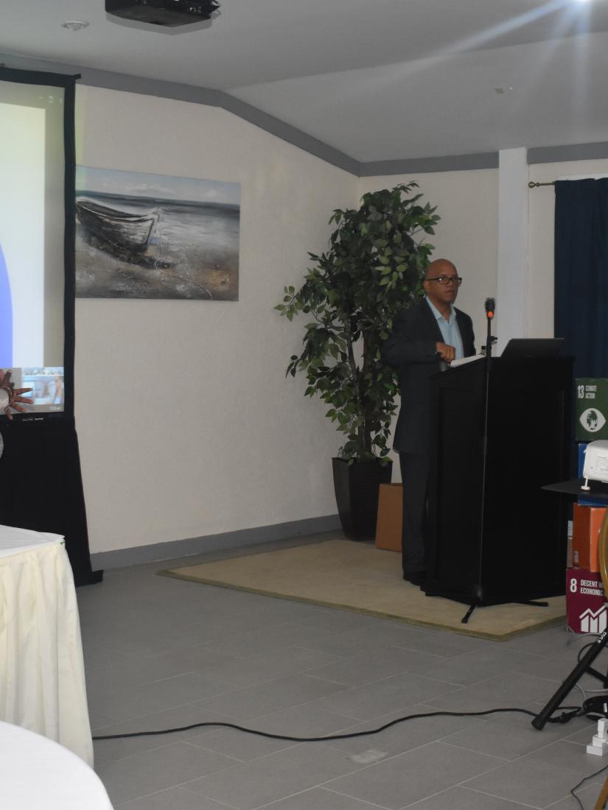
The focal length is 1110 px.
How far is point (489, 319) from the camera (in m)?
4.562
